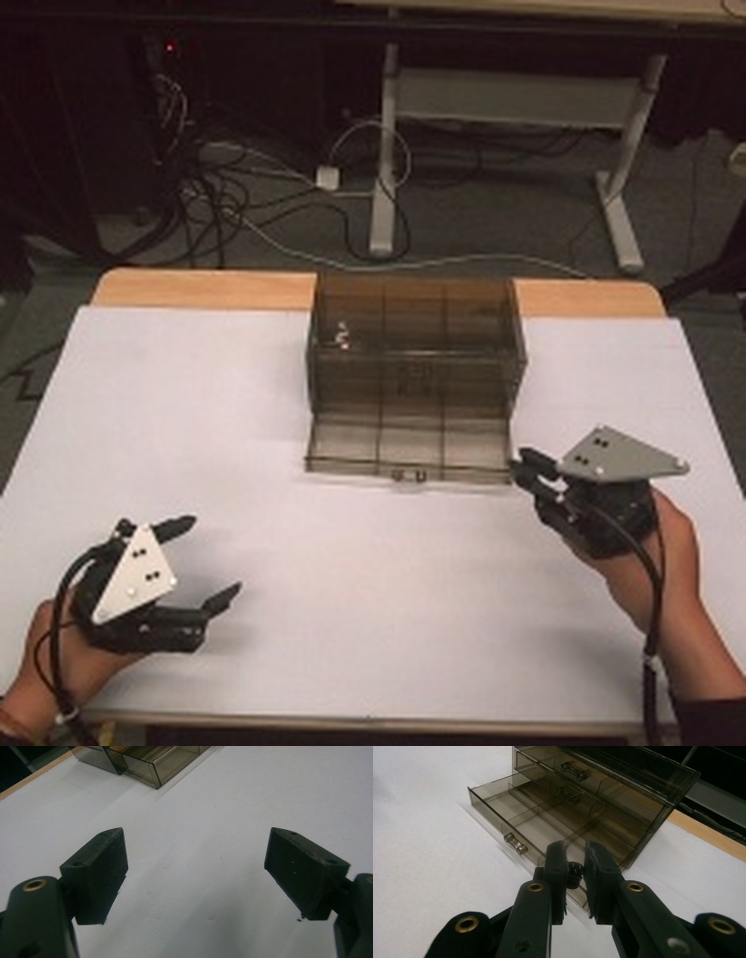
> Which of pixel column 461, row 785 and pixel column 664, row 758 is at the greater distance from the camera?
Pixel column 461, row 785 is further.
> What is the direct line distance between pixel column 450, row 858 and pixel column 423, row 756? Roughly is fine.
~10 inches
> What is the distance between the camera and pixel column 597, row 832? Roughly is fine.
Approximately 11 inches.
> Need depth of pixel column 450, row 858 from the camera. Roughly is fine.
Close to 9 inches.
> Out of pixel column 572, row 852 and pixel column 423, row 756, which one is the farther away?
Probably pixel column 423, row 756.
